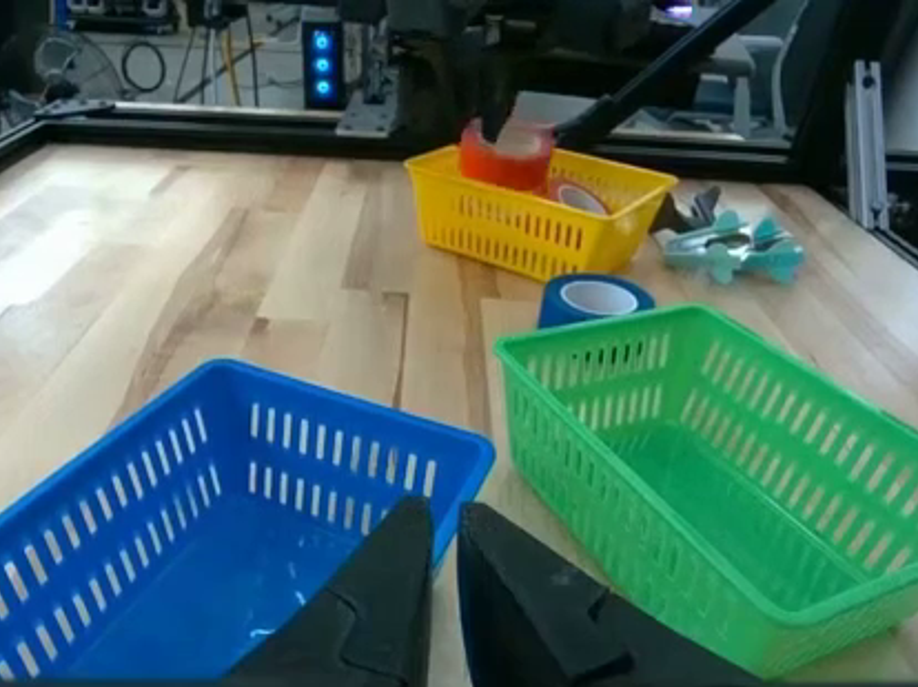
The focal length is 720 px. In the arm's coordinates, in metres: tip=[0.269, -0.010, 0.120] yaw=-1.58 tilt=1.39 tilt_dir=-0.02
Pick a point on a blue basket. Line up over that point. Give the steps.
Blue basket: pixel (167, 546)
Spot straight below the gripper: below the picture
Error right in the picture: about -0.082 m
Error up in the picture: about 0.116 m
Picture right, in the arm's axes = (cos(yaw), sin(yaw)) = (cos(-1.58), sin(-1.58)) = (-0.009, -1.000)
Picture up, in the arm's axes = (-sin(yaw), cos(yaw)) = (1.000, -0.009)
Move = error right * picture right + error up * picture up = -0.082 * (-0.009, -1.000) + 0.116 * (1.000, -0.009) = (0.117, 0.081) m
New position = tip + move = (0.269, -0.010) + (0.117, 0.081) = (0.386, 0.071) m
Length of the move = sqrt(0.117^2 + 0.081^2) = 0.142 m
Lined up to begin with (within 0.02 m)? 0.142 >= 0.02, so no
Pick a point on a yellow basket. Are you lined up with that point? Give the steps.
Yellow basket: pixel (497, 224)
Spot straight below the gripper: below the picture
Error right in the picture: about 0.075 m
Error up in the picture: about 0.400 m
Picture right, in the arm's axes = (cos(yaw), sin(yaw)) = (cos(-1.58), sin(-1.58)) = (-0.009, -1.000)
Picture up, in the arm's axes = (-sin(yaw), cos(yaw)) = (1.000, -0.009)
Move = error right * picture right + error up * picture up = 0.075 * (-0.009, -1.000) + 0.400 * (1.000, -0.009) = (0.399, -0.079) m
New position = tip + move = (0.269, -0.010) + (0.399, -0.079) = (0.668, -0.089) m
Length of the move = sqrt(0.399^2 + (-0.079)^2) = 0.407 m
Lined up (within 0.02 m)? 0.407 >= 0.02, so no
